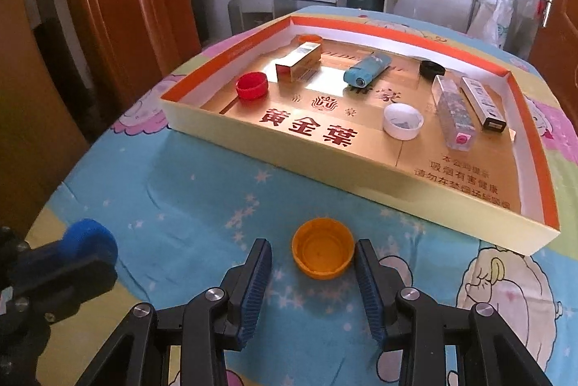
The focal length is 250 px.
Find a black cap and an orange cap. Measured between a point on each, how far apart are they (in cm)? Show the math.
Black cap: at (431, 68), depth ≈ 23.6 cm
Orange cap: at (322, 253), depth ≈ 12.3 cm
Offset in the image plane ≈ 20.0 cm
Depth offset = 23.6 - 12.3 = 11.3 cm
Distance = sqrt(offset in the image plane^2 + depth offset^2) = sqrt(20.0^2 + 11.3^2) = 23.0 cm
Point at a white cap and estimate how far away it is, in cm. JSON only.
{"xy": [402, 121], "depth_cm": 17.8}
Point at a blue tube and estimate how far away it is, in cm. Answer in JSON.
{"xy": [367, 70], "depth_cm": 21.8}
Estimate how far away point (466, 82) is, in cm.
21.8
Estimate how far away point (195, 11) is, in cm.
206.7
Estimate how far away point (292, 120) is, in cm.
19.3
